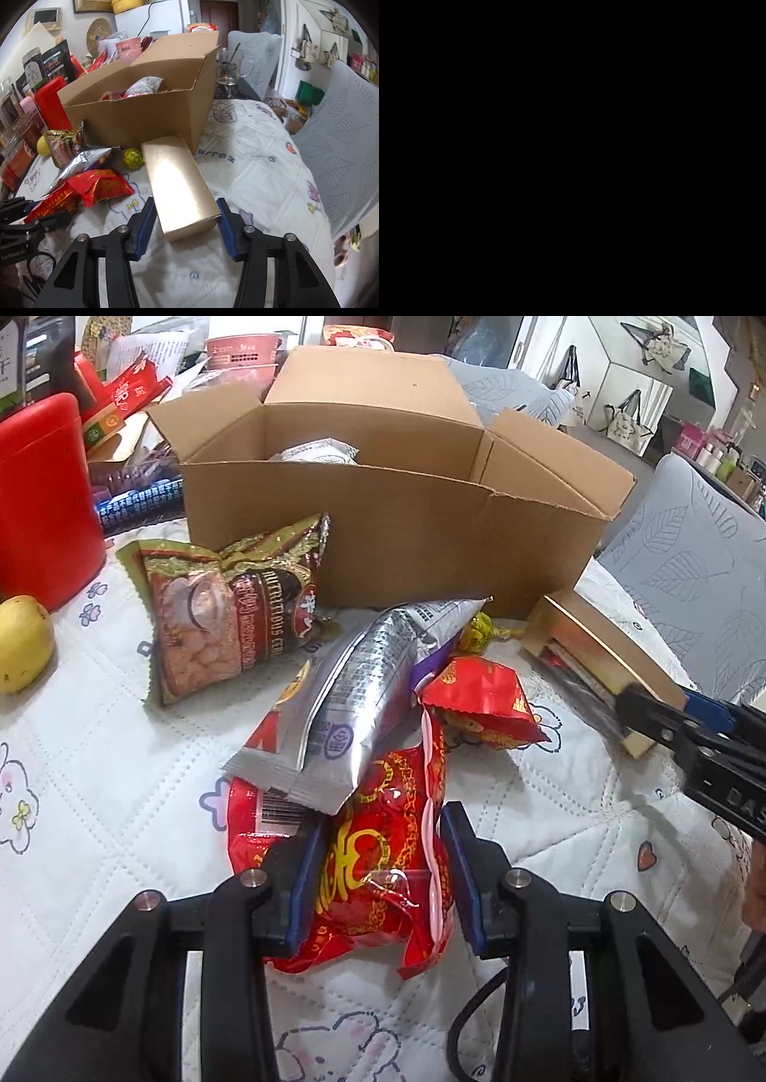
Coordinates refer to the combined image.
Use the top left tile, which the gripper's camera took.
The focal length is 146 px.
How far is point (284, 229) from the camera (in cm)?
10.9
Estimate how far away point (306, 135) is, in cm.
38.1
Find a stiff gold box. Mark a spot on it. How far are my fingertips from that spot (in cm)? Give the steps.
Where the fingertips would meet: pixel (187, 201), depth ~ 12.9 cm
Stiff gold box: pixel (177, 182), depth ~ 11.9 cm
Ahead = object depth - fingertip depth = 11.9 - 12.9 = -1.0 cm
Right of the fingertips ~ -0.8 cm
Down from the fingertips ~ -1.9 cm
Straight-line distance = sqrt(ahead**2 + right**2 + down**2) = sqrt((-1.0)**2 + (-0.8)**2 + (-1.9)**2) = 2.3 cm
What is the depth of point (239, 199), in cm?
13.9
